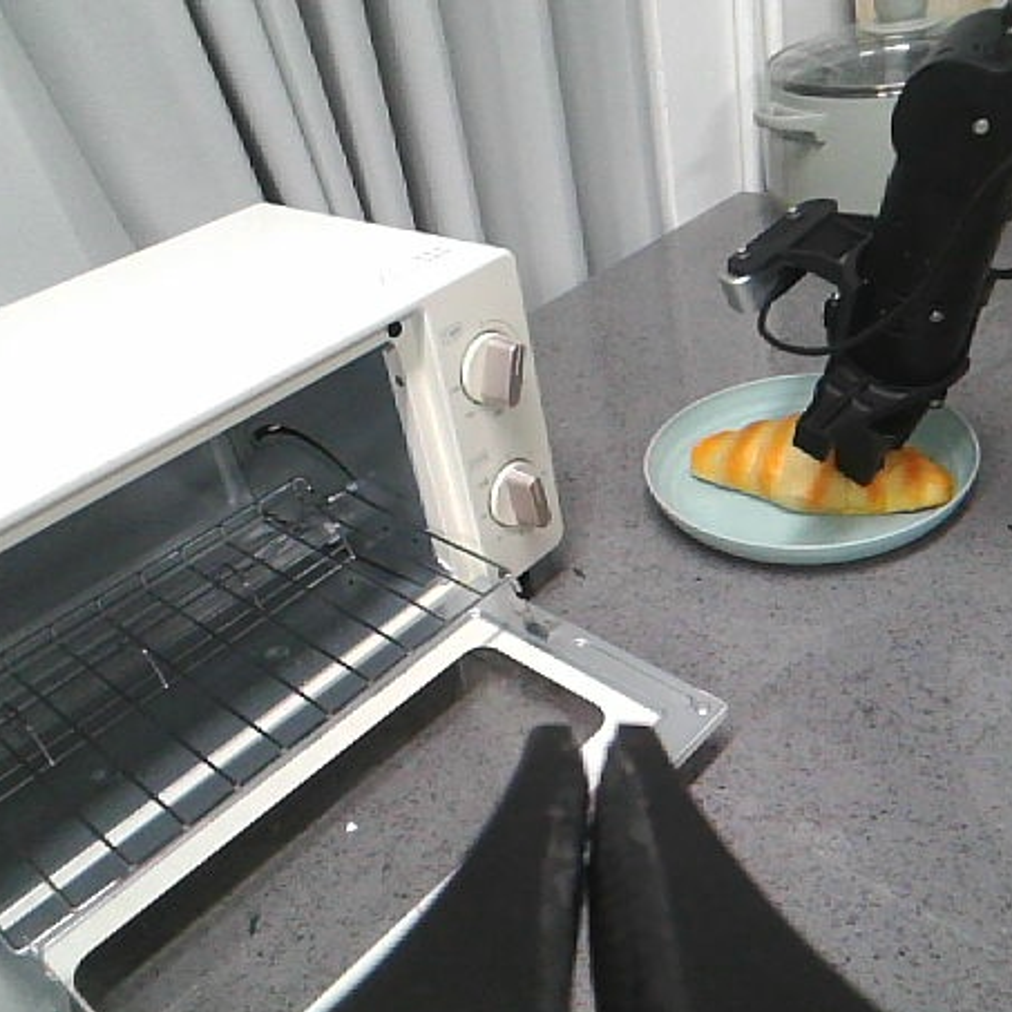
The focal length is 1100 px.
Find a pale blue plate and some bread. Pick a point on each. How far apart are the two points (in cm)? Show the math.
Pale blue plate: pixel (747, 526), depth: about 64.9 cm
Bread: pixel (756, 459), depth: about 66.5 cm
Offset across the image: about 4.1 cm
Depth offset = 66.5 - 64.9 = 1.6 cm
Straight-line distance = sqrt(offset across the image^2 + depth offset^2) = sqrt(4.1^2 + 1.6^2) = 4.4 cm
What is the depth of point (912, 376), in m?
0.556
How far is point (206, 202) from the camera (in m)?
0.745
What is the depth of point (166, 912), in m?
0.477
